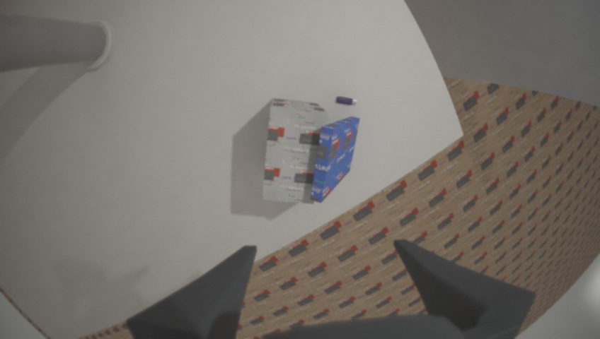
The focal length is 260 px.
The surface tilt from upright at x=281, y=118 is 90°.
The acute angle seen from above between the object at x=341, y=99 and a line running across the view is 9°.
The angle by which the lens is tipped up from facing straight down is 22°.
